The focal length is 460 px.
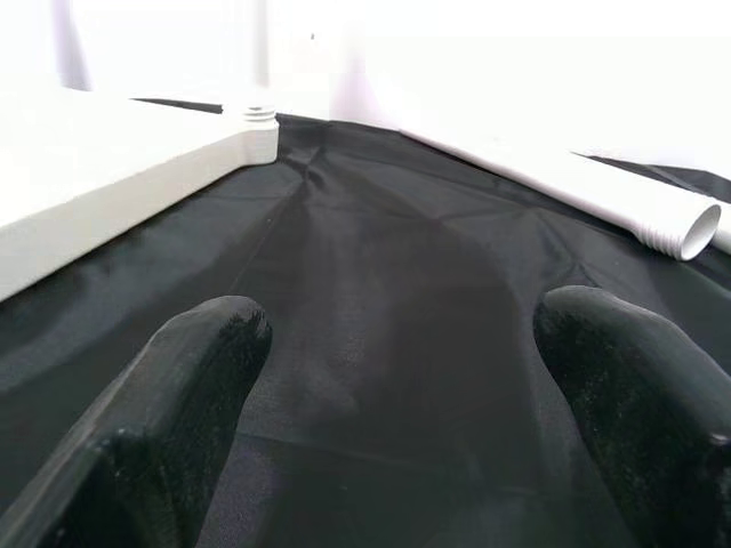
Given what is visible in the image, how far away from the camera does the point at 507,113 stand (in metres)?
0.610

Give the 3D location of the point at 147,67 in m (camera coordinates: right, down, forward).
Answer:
(-0.293, -0.268, 0.616)

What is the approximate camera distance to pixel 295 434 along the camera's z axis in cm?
18.1

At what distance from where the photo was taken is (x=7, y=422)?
173 mm

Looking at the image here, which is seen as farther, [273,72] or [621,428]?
[273,72]

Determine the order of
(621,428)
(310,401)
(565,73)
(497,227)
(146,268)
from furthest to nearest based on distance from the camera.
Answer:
(565,73) → (497,227) → (146,268) → (310,401) → (621,428)

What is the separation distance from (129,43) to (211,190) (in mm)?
371

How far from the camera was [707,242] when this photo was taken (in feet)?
1.177

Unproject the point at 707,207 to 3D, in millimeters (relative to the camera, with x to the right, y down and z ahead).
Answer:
(258, -46, 349)

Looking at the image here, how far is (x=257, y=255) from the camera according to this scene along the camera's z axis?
29.6 centimetres

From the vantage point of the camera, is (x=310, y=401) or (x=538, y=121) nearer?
(x=310, y=401)

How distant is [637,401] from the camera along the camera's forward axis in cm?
6.8

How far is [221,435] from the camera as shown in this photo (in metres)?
0.077

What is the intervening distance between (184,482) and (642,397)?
67 millimetres

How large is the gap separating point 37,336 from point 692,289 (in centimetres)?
39.1

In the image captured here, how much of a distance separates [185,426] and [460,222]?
322mm

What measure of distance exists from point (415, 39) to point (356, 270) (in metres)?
0.415

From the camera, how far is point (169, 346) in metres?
0.071

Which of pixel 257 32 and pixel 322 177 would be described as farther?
pixel 257 32

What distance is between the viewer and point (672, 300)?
0.984 ft

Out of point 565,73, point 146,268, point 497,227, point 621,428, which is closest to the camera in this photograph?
point 621,428

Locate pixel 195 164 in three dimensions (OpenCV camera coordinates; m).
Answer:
(-0.135, -0.081, 0.365)

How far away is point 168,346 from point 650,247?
388mm
